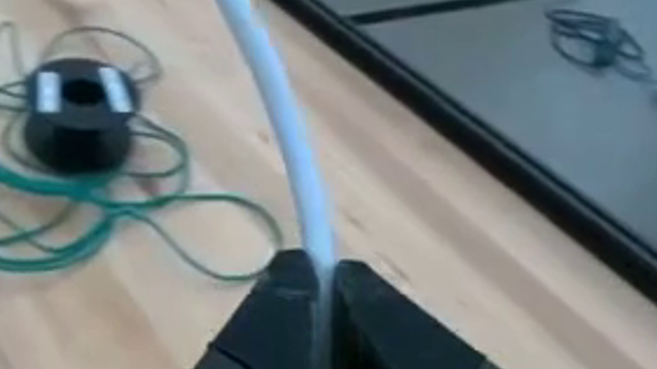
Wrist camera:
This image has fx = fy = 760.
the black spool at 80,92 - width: 2.2 inches
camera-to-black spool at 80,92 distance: 17.8 inches
